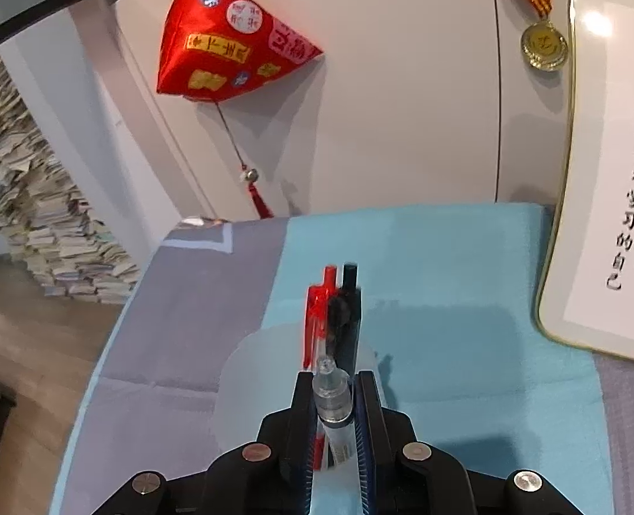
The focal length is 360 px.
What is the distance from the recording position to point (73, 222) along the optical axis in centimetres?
89.7

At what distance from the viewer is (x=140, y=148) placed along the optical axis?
534mm

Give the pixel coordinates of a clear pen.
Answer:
[333, 408]

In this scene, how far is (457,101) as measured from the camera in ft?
1.43

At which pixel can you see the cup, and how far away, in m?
(262, 387), 0.156 m

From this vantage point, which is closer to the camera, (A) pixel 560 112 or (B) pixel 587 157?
(B) pixel 587 157

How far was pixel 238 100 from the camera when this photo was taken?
1.668 ft

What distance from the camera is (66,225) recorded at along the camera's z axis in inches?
36.18

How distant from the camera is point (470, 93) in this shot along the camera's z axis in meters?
0.42

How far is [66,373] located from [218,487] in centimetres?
137.4

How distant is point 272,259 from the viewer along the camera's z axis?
1.121 ft

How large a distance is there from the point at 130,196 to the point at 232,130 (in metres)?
0.24

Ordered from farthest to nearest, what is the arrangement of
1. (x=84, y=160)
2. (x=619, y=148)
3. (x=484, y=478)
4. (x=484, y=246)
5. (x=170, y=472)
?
(x=84, y=160) → (x=484, y=246) → (x=170, y=472) → (x=619, y=148) → (x=484, y=478)

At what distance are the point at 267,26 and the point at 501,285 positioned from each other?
1.197 feet

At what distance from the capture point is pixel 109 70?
445 mm

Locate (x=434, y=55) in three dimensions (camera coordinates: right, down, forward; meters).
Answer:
(0.146, -0.263, 0.396)

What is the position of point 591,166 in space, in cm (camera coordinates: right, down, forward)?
(15.7, -5.7, 16.1)

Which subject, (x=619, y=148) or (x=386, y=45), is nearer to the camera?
(x=619, y=148)

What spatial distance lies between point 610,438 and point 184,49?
1.599 ft
